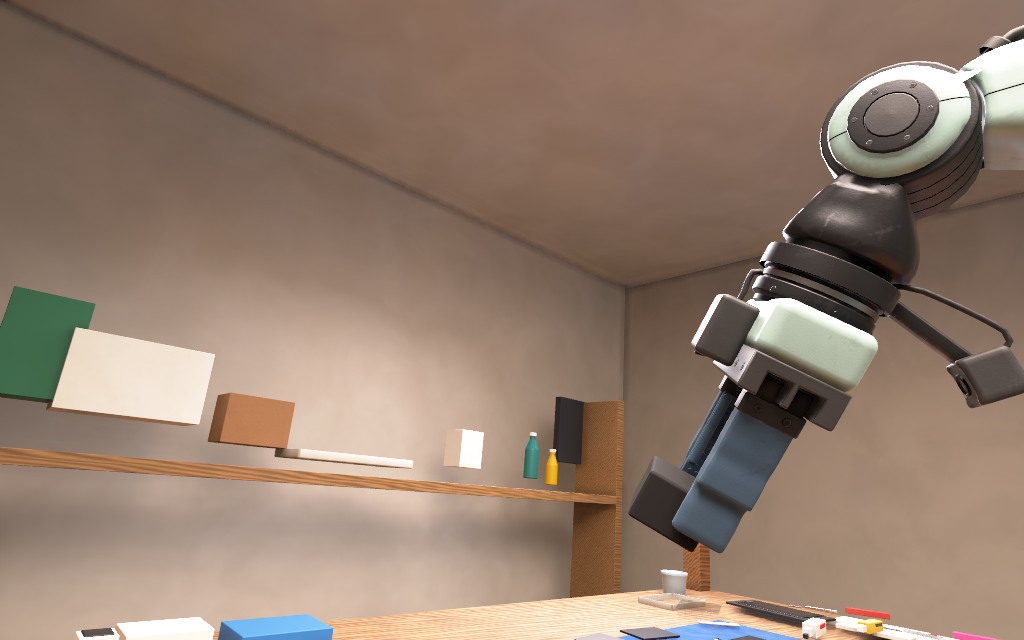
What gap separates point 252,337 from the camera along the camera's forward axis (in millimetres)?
2371

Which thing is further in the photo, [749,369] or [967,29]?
[967,29]

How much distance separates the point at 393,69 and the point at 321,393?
139.4 cm

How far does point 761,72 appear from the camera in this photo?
79.88 inches

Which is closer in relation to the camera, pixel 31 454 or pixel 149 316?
pixel 31 454

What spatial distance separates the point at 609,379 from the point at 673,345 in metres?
0.49

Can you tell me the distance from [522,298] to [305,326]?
138.4 cm

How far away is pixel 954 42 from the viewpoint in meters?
1.84

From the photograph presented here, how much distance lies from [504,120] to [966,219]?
7.542ft

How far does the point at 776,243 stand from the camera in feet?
1.01

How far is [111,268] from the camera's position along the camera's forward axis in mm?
2074

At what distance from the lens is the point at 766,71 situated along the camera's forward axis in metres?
2.02

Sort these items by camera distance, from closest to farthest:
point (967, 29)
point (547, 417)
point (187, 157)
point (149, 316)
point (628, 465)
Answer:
point (967, 29) < point (149, 316) < point (187, 157) < point (547, 417) < point (628, 465)

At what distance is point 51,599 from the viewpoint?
1.82m

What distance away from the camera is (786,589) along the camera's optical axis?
2.94 meters

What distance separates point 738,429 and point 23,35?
8.976ft

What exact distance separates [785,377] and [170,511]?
2371 mm

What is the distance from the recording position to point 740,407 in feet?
0.95

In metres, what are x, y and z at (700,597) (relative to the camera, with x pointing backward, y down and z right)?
(-2.199, 1.076, 0.731)

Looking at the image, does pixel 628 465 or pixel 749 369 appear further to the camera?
pixel 628 465

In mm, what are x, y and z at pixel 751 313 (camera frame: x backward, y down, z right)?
(-305, -4, 129)

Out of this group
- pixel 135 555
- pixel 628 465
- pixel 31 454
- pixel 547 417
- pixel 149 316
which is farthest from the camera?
pixel 628 465

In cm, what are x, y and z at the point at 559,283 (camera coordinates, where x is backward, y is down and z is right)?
(-374.7, -24.1, 31.4)
